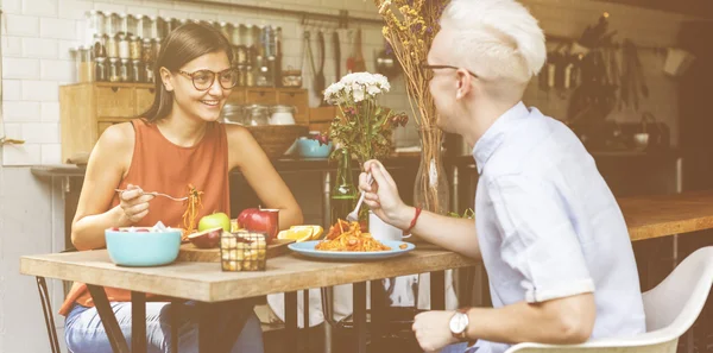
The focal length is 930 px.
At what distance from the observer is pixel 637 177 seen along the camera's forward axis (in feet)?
30.3

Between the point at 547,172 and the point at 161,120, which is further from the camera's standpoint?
the point at 161,120

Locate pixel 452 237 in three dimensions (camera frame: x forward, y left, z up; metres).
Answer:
(2.45, -0.25, -0.16)

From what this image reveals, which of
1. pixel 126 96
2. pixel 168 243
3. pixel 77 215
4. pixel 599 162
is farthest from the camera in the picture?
pixel 599 162

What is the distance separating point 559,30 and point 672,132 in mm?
2443

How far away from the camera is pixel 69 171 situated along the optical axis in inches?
202

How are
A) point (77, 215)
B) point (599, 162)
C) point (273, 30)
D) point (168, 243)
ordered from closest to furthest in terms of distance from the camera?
1. point (168, 243)
2. point (77, 215)
3. point (273, 30)
4. point (599, 162)

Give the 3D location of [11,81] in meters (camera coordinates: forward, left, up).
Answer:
(5.38, 2.01, 0.55)

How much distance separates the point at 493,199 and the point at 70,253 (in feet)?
3.94

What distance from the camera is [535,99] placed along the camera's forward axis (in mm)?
8703

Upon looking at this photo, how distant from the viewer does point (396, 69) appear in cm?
764

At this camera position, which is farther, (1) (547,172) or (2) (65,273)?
(2) (65,273)

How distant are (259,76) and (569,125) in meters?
3.51

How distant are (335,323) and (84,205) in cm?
121

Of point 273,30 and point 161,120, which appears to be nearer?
point 161,120

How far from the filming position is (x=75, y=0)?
5.68 metres

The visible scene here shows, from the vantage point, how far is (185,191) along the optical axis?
3.17m

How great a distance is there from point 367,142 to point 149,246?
0.86 m

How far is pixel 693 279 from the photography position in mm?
2180

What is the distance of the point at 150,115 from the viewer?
10.5 feet

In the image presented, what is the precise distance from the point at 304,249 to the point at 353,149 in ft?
1.74

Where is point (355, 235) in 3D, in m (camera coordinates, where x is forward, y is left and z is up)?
(2.37, 0.00, -0.15)

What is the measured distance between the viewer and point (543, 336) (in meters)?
1.82
